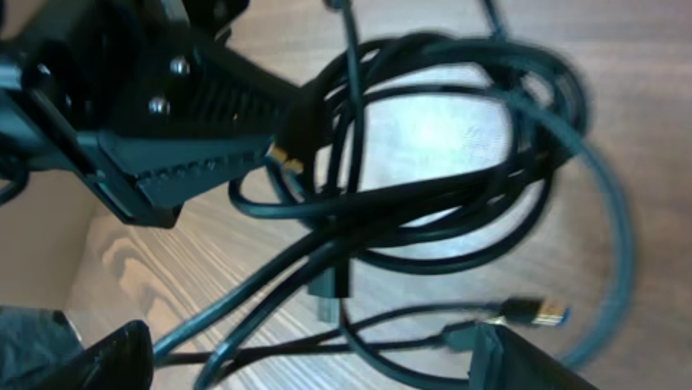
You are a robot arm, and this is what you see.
How far off is the surface at (92, 207) from whoever took this picture?
[A] 3221 millimetres
[B] 6162 millimetres
[C] 880 millimetres
[D] 1684 millimetres
Answer:
[C]
Depth to the surface at (238, 161), please.
[A] 356 millimetres
[B] 175 millimetres
Answer:
[B]
Find the distance between the surface at (369, 25) and the camera.
[A] 473 millimetres
[B] 983 millimetres
Answer:
[A]
